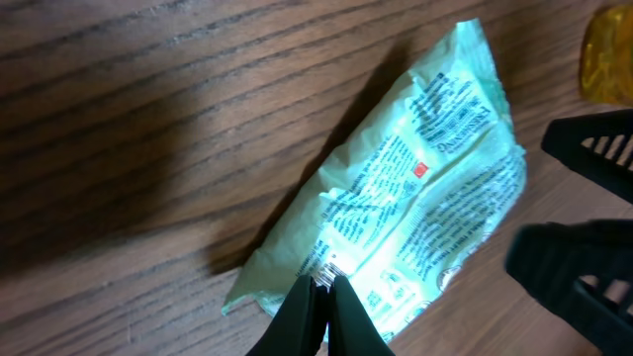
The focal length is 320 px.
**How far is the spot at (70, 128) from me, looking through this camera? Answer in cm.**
Close to 8.1 cm.

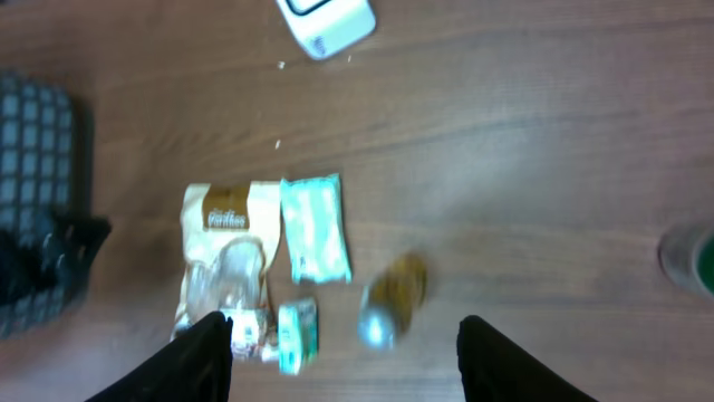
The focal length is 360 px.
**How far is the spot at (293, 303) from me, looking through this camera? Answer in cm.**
Close to 42.8 cm.

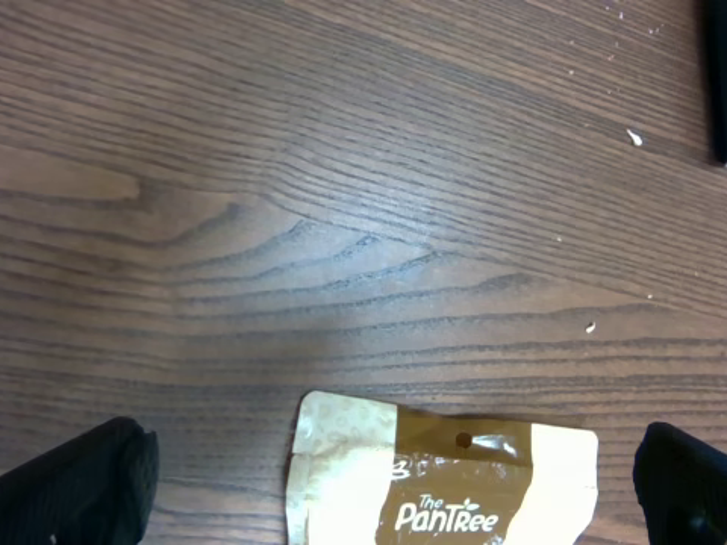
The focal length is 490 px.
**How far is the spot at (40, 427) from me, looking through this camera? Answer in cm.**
Close to 19.8 cm.

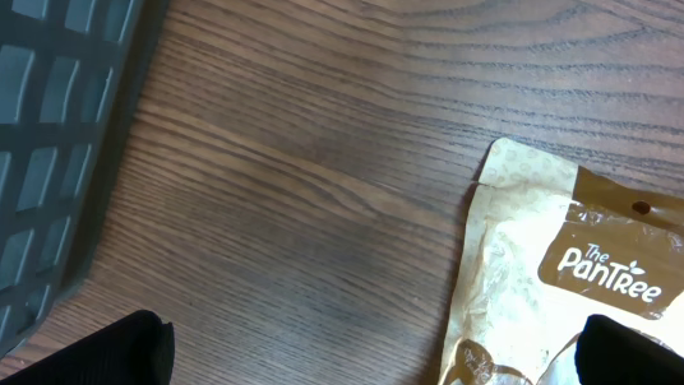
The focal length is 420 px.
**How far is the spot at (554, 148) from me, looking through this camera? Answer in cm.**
Close to 20.8 cm.

